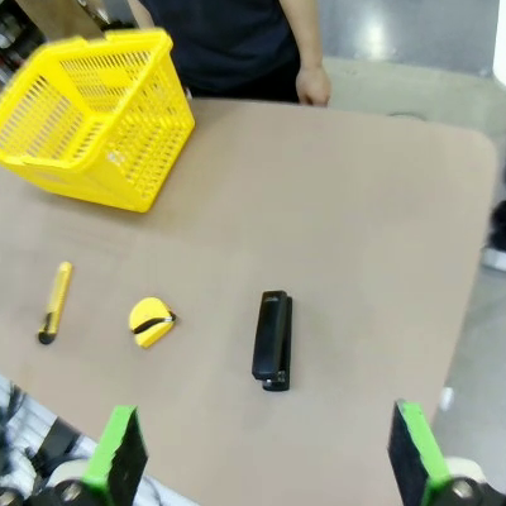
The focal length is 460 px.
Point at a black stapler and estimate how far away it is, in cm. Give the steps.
Pixel: (271, 348)
Edges: (270, 390), (274, 291)
Size in pixels = √((274 − 270)² + (390 − 291)²) = 99 px
Real size ≈ 11.8 cm
Depth = focal length × real size / size in pixels = 460 × 11.8 / 99 = 54.8 cm
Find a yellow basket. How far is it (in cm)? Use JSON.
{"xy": [119, 118], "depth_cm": 55.8}
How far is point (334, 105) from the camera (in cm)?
187.4
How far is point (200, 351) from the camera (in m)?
0.598
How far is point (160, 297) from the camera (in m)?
0.653
